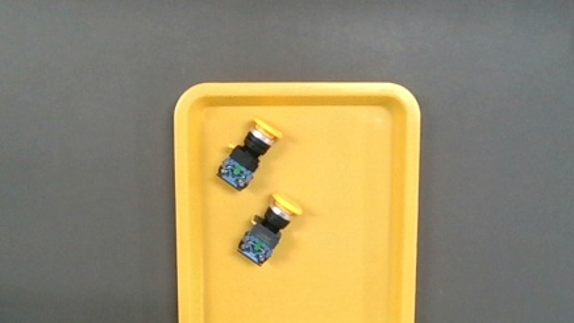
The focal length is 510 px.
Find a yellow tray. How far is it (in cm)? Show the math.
Location: (319, 314)
Edges: (177, 232), (415, 232)
Apparent size = 415 - 177 = 238 px
True size ≈ 26.7 cm
Distance from the camera = focal length * true size / apparent size = 510 * 26.7 / 238 = 57.2 cm
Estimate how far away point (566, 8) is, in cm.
55.6
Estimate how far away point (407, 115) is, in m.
0.56
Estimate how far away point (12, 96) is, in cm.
59.0
